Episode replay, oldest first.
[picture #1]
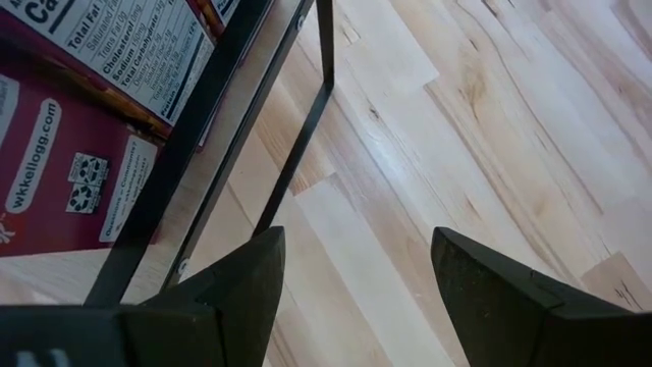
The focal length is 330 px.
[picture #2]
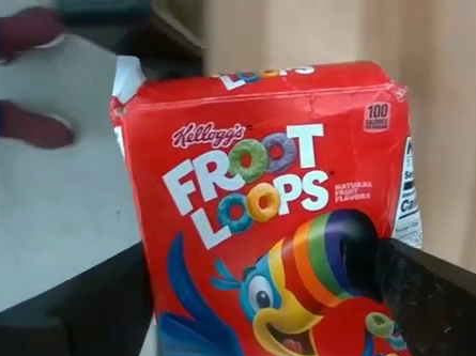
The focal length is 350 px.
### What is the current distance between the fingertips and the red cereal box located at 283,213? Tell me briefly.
Around 2.5 centimeters to the red cereal box located at 283,213.

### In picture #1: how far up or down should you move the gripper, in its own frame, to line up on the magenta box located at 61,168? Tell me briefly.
2.9 centimeters up relative to the gripper axis.

